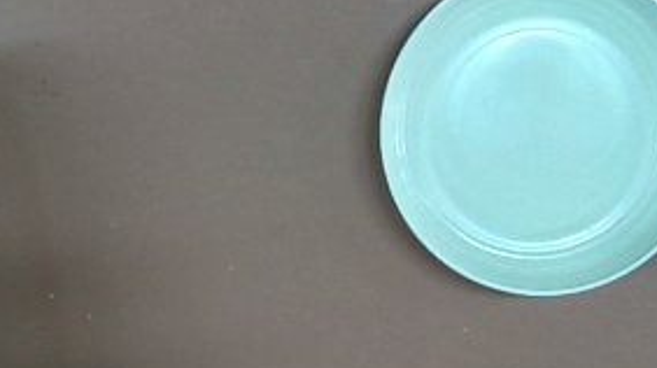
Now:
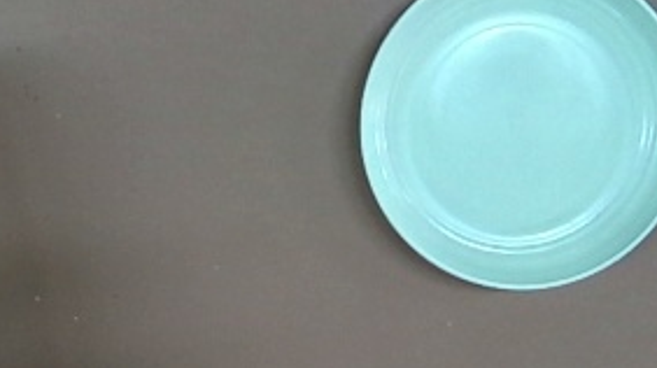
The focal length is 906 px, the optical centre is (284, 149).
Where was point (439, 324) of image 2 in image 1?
[454, 329]
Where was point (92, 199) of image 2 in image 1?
[107, 196]
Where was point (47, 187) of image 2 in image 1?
[63, 184]
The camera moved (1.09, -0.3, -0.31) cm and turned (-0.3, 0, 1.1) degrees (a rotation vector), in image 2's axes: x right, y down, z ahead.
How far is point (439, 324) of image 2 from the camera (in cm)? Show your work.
Same point in image 1: (454, 329)
Lens distortion: small
Without the rotation = (454, 329) rotated by (0.3, 0, -1.1) degrees = (457, 321)
Parallax in x = 457 - 439 = 18 px
Pixels from centre = 457 - 284 = 173 px
Depth = (focal length * move right - pixels from centre * move ahead) / parallax = (906 * 1.09 - 173 * (-0.31)) / 18 = (987.54 - (-53.63)) / 18 = 1041.17 / 18 = 57.8 cm
